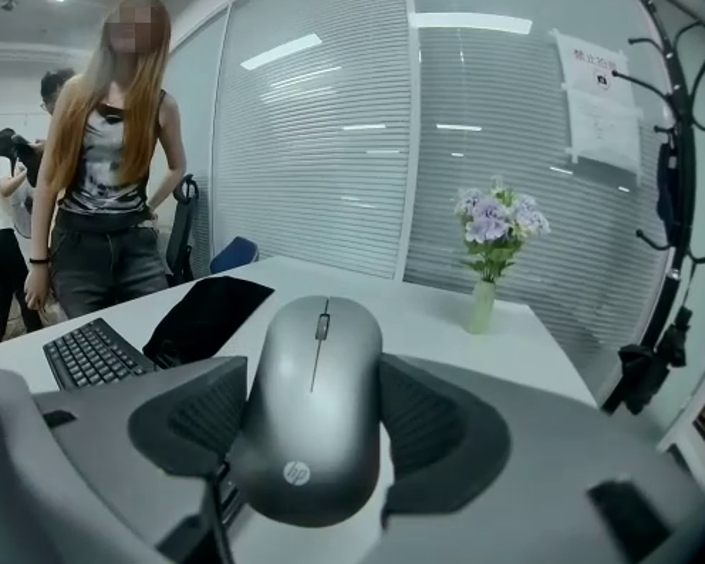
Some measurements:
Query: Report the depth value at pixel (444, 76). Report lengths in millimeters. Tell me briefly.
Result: Pixel (444, 76) is at a depth of 506 millimeters.
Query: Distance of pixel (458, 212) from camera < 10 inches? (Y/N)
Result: N
